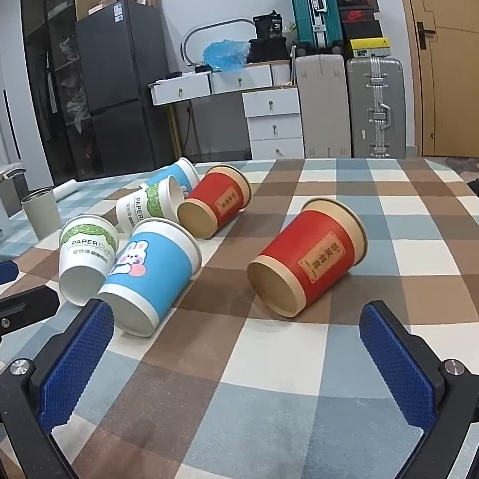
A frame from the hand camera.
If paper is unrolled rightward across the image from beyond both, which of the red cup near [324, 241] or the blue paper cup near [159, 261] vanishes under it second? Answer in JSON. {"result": "the red cup"}
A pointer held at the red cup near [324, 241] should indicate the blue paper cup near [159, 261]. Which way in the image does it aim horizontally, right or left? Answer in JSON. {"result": "left"}
